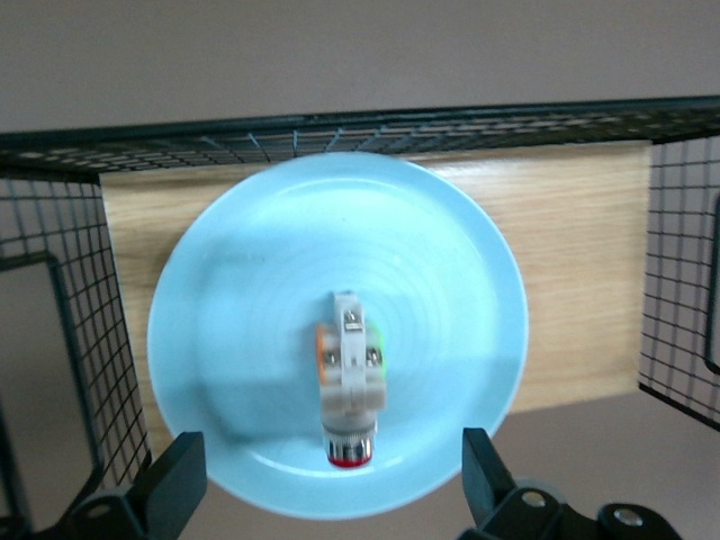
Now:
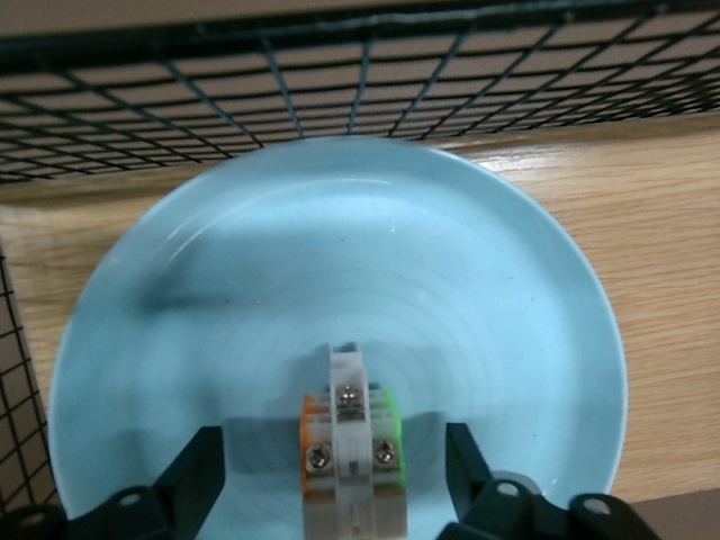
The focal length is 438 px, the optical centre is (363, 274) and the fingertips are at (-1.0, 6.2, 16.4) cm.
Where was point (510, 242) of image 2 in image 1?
[455, 225]
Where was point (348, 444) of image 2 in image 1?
[350, 347]
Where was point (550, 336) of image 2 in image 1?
[481, 291]
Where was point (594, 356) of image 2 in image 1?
[508, 307]
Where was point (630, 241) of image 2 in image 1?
[535, 227]
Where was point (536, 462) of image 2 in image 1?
[468, 379]
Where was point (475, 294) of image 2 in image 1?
[431, 260]
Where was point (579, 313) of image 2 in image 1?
[499, 273]
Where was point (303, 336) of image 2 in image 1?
[315, 285]
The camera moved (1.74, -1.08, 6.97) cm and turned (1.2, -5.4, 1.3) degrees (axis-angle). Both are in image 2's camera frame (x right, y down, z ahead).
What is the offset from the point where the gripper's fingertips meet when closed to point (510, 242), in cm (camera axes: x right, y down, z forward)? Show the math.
Match in image 1: (455, 225)
Lens distortion: small
Without the rotation = (455, 225) rotated by (-1.2, 5.4, -1.3) degrees = (498, 231)
Shift in x = 498 - 510 = -12 px
Pixels from centre = 498 - 363 = 135 px
Depth = (focal length * move right - pixels from centre * move ahead) / shift = (438 * 1.74 - 135 * 6.97) / (-12) = (762.12 - 940.95) / (-12) = -178.83 / (-12) = 14.9 cm
Right of the camera = (x - centre x) * depth / focal length = (510 - 363) * 14.9 / 438 = 5.0 cm
Down from the camera = (y - centre y) * depth / focal length = (242 - 274) * 14.9 / 438 = -1.1 cm
From the fingertips = (right, down, depth) - fingertips = (5.0, -1.1, 14.9) - (-1.0, 6.2, 16.4) = (6.0, -7.3, -1.5) cm
Between the fingers? no
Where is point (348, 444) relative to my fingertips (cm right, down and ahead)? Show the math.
Match in image 1: (350, 347)
Lens distortion: small
Without the rotation = (350, 347) rotated by (-1.2, 5.4, -1.3) degrees = (393, 356)
Shift in y = 356 - 444 = -88 px
Pixels from centre = 356 - 274 = 82 px
Depth = (focal length * move down - pixels from centre * move ahead) / shift = (438 * (-1.08) - 82 * 6.97) / (-88) = (-473.04 - 571.54) / (-88) = -1044.58 / (-88) = 11.9 cm
Right of the camera = (x - centre x) * depth / focal length = (348 - 363) * 11.9 / 438 = -0.4 cm
Down from the camera = (y - centre y) * depth / focal length = (444 - 274) * 11.9 / 438 = 4.6 cm
From the fingertips = (right, down, depth) - fingertips = (-0.4, 4.6, 11.9) - (-1.0, 6.2, 16.4) = (0.6, -1.6, -4.5) cm
Between the fingers? no
